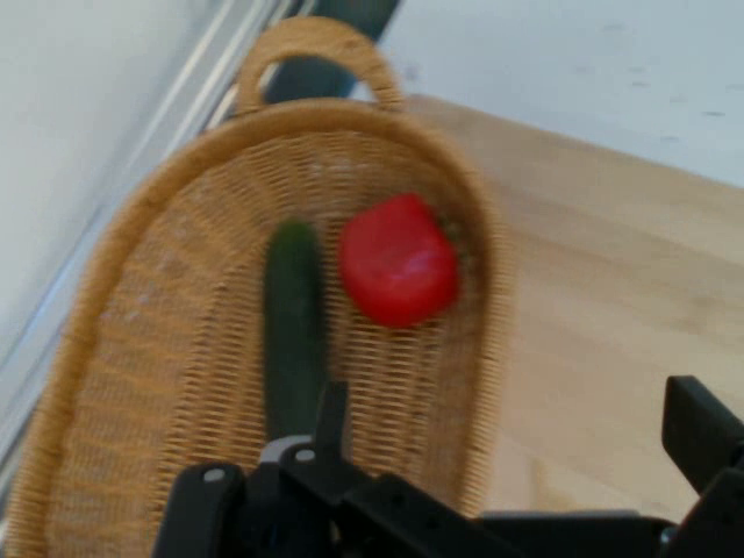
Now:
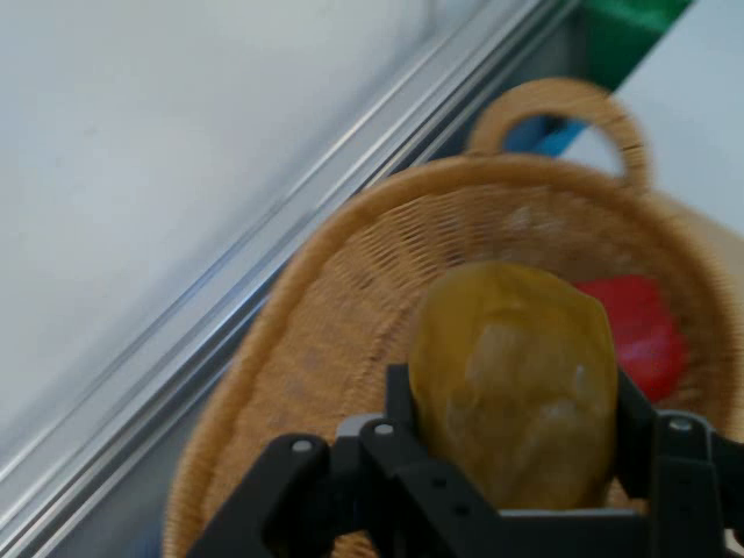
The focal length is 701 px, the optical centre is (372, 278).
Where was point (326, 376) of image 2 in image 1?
[157, 374]
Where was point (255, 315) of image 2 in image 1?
hidden
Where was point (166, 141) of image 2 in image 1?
out of view
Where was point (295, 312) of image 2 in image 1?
[105, 320]
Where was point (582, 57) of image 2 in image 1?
out of view
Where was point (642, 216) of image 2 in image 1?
[406, 135]
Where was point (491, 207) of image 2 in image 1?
[278, 163]
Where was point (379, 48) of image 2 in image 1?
[162, 28]
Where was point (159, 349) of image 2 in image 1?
[11, 390]
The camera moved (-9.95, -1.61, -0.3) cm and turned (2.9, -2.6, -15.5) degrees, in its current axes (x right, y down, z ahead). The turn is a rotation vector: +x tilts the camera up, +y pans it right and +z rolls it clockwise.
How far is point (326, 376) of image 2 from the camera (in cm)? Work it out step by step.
In image 1: (157, 374)
Lens distortion: small
With the camera's turn undone = (157, 374) rotated by (-2.9, 2.6, 15.5) degrees = (167, 352)
Shift in x = 167 - 326 = -159 px
Pixels from centre = 167 - 372 = -205 px
Depth = (focal length * move right - pixels from centre * move ahead) / shift = (701 * (-9.95) - (-205) * (-0.3)) / (-159) = (-6974.95 - 61.5) / (-159) = -7036.45 / (-159) = 44.3 cm
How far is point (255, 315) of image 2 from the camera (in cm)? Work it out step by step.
In image 1: hidden, so can't triangulate
Estimated depth ≈ 56.4 cm
